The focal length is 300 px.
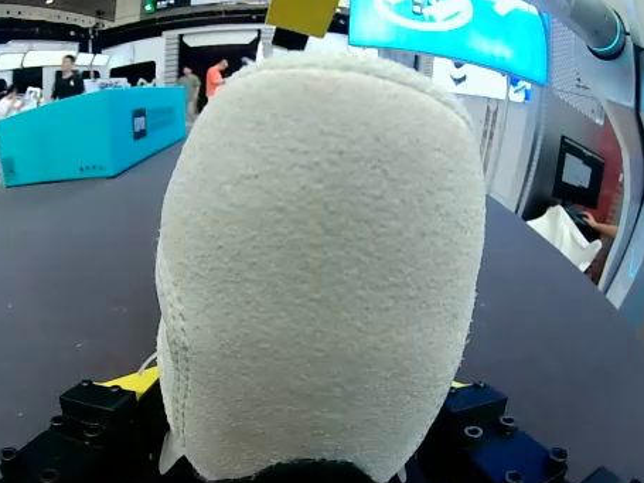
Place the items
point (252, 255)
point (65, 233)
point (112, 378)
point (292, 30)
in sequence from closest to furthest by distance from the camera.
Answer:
1. point (252, 255)
2. point (292, 30)
3. point (112, 378)
4. point (65, 233)

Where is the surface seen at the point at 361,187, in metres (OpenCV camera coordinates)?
(0.006, -0.008, 0.045)

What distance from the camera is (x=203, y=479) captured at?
0.169 feet

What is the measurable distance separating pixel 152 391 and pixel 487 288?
0.790ft

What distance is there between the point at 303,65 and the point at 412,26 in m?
1.60

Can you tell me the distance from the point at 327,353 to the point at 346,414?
14mm

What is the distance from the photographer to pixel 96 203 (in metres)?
0.28

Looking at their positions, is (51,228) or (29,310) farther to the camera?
(51,228)

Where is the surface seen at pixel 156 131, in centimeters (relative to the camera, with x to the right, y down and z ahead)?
(-32.1, -22.6, 50.1)

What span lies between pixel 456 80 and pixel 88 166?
14.810ft

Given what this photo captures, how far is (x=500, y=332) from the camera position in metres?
0.17

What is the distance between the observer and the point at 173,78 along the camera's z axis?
429.6cm

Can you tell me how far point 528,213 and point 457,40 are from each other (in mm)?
1180

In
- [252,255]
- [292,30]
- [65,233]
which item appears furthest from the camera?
[65,233]

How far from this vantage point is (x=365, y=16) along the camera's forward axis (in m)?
1.25

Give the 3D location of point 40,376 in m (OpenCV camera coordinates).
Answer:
(-0.140, 0.068, 0.088)

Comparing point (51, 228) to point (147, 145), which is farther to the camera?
point (147, 145)

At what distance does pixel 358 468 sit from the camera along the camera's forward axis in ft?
0.17

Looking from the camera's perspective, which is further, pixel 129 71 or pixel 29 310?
pixel 129 71

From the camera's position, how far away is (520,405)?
0.12 metres

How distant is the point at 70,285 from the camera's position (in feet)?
0.50

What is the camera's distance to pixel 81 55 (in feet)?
11.62

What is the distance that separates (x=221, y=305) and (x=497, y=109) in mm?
3952
